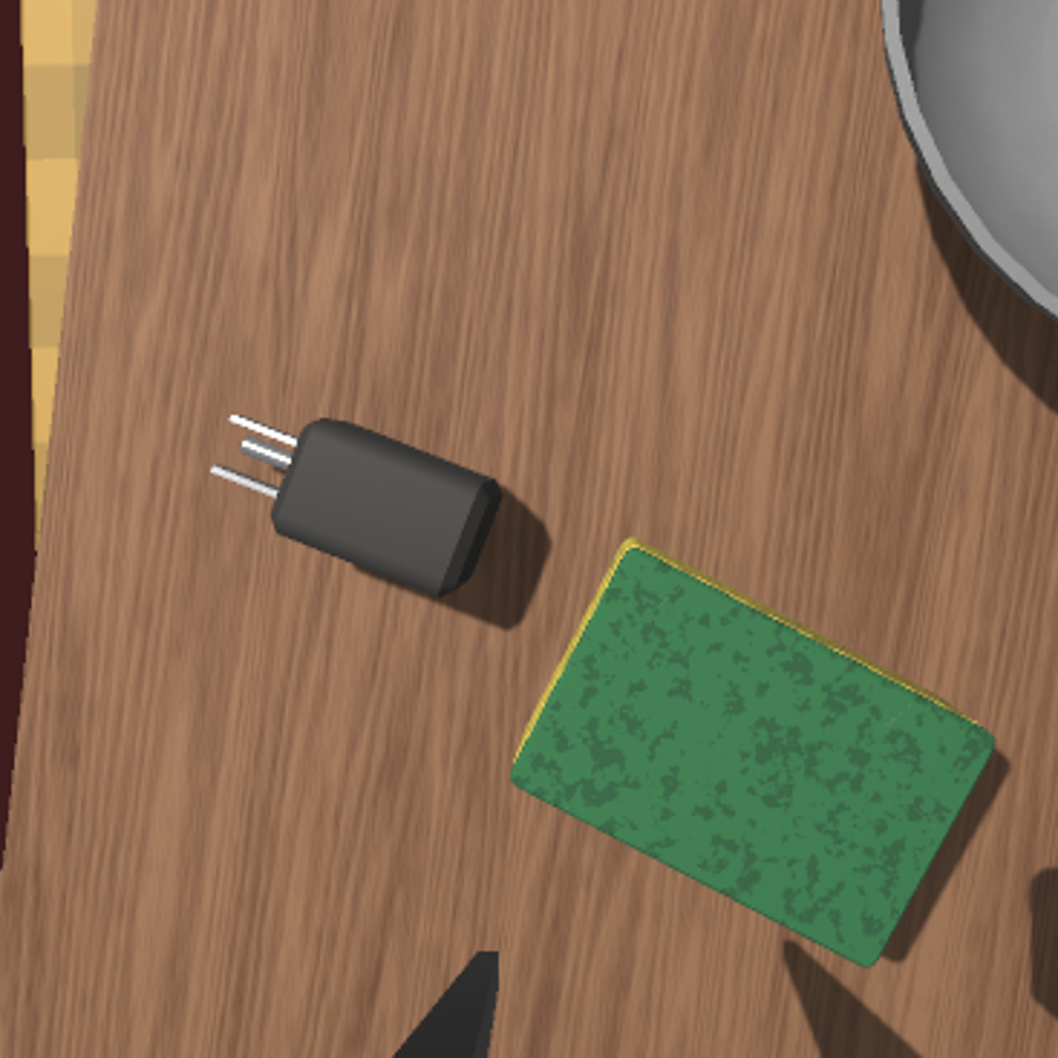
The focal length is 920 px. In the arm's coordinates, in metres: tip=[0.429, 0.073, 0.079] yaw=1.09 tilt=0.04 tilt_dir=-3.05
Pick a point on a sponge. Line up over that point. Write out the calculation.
Sponge: at (750, 753)
Spot straight below the gripper: (730, 743)
Offset right in the image ≈ 0.005 m
Offset up in the image ≈ -0.002 m
Image right, in the arm's axes = (cos(yaw), sin(yaw)) = (cos(1.09), sin(1.09)) = (0.462, 0.887)
Image up, in the arm's axes = (-sin(yaw), cos(yaw)) = (-0.887, 0.462)
Move = offset right * image right + offset up * image up = 0.005 * (0.462, 0.887) + (-0.002) * (-0.887, 0.462) = (0.004, 0.004) m
Goal = tip + move = (0.429, 0.073) + (0.004, 0.004) = (0.433, 0.077) m
Length of the move = sqrt(0.004^2 + 0.004^2) = 0.006 m
Lined up before moving (within 0.02 m)? 0.006 < 0.02, so yes
